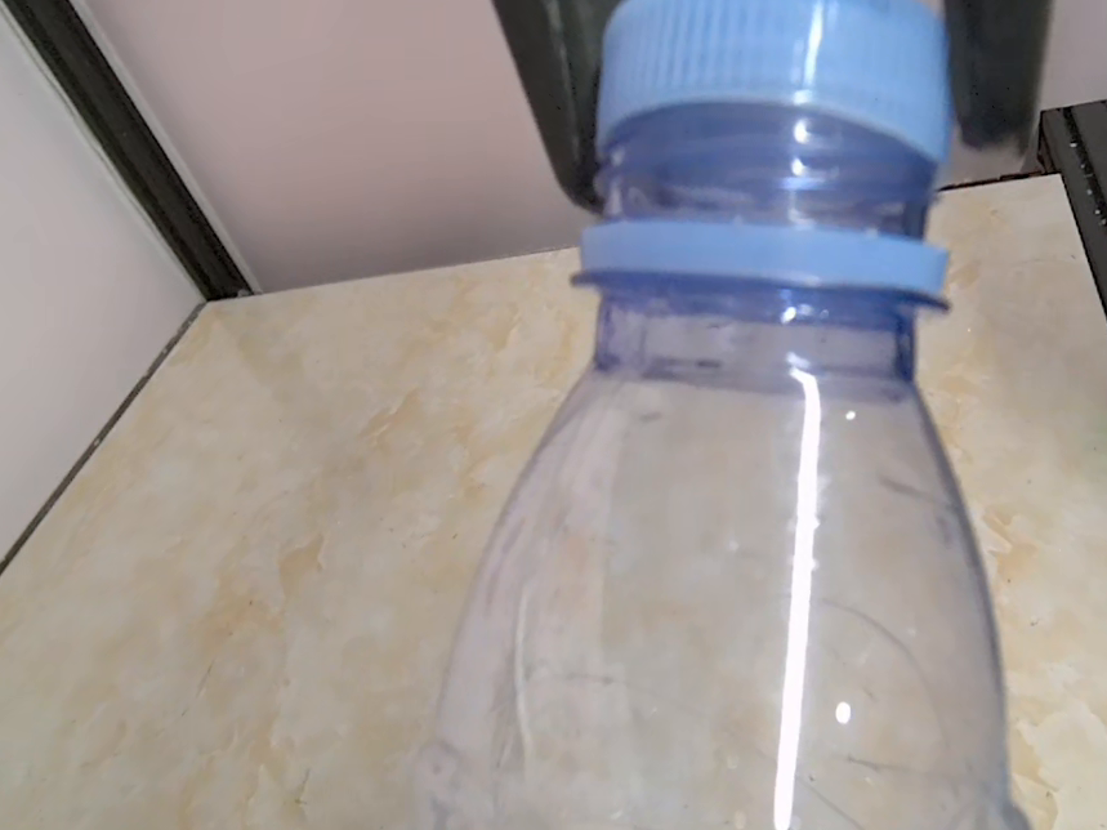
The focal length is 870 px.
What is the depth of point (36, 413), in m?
0.652
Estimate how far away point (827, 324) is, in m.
0.068
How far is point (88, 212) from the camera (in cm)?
70.7
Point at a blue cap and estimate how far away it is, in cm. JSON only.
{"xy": [827, 43], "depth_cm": 6.5}
